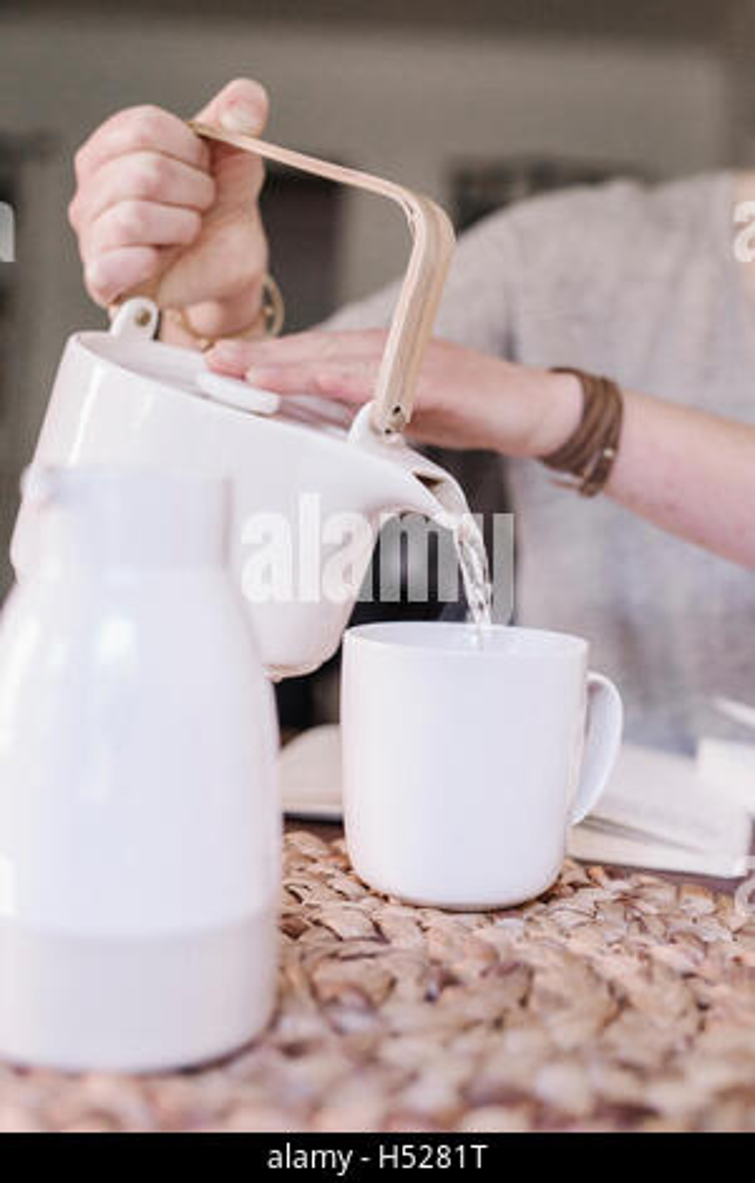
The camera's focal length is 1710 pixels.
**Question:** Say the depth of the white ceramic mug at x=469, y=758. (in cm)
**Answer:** 57.4 cm

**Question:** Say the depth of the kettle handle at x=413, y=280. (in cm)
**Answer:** 61.5 cm

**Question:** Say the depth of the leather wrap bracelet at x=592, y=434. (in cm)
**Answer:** 87.5 cm

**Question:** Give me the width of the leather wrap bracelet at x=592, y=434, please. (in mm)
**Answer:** 24 mm

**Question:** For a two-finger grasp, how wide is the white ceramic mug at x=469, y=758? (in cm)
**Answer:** 9.1 cm

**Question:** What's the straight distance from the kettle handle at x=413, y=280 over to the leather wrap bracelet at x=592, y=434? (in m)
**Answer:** 0.279 m

